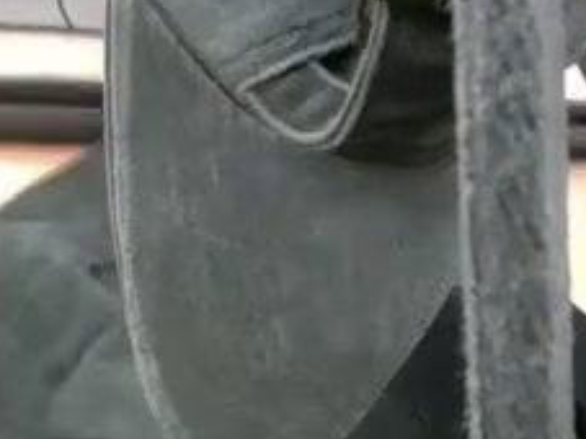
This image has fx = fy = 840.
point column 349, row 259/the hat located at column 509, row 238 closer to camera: The hat located at column 509, row 238.
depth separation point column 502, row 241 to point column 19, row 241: 36.2cm.
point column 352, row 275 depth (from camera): 15.4cm.
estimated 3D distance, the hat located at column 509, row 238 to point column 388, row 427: 1.9cm.
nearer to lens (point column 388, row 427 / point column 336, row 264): Point column 388, row 427.
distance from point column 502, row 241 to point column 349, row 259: 9.0cm.
